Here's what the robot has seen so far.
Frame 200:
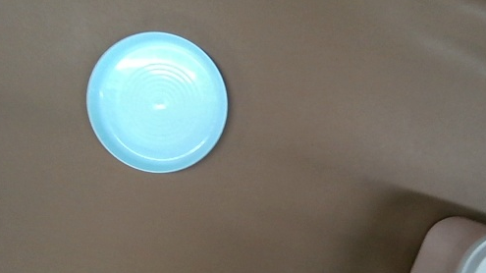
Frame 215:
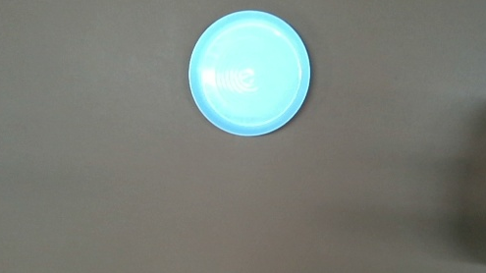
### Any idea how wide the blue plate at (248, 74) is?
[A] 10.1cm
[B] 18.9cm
[B]

